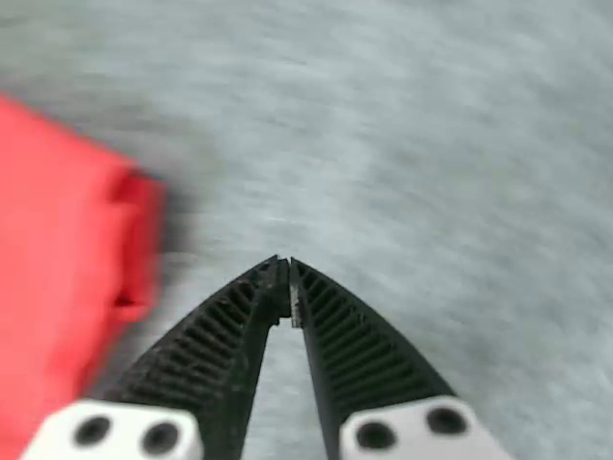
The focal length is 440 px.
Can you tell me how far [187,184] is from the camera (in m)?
0.17

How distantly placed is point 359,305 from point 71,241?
10.3cm

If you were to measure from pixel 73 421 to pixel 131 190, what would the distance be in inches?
3.63

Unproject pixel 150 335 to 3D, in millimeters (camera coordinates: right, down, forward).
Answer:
(-67, 46, 189)

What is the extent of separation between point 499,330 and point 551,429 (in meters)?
0.07

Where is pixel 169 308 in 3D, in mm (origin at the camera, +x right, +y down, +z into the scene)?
(-58, 33, 186)

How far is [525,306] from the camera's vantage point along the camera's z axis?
0.631 feet

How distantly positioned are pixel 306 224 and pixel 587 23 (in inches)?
4.91

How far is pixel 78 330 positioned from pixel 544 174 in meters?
0.19

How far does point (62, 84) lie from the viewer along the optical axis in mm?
156

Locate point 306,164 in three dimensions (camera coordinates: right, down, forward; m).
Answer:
(0.000, -0.025, 0.168)

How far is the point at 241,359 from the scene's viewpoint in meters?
0.10

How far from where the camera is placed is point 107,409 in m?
0.08

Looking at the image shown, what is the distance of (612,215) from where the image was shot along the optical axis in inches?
7.12

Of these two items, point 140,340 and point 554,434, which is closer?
point 140,340

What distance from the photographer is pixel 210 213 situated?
0.568 ft

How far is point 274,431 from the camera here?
0.690 feet

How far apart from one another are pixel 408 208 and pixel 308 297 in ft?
0.25

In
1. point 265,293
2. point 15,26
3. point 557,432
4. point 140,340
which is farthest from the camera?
point 557,432

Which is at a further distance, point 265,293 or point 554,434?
point 554,434

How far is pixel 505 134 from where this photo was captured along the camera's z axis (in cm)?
16.8

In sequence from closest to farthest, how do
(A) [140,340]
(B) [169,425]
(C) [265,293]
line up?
(B) [169,425] < (C) [265,293] < (A) [140,340]

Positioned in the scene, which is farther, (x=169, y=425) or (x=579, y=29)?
(x=579, y=29)
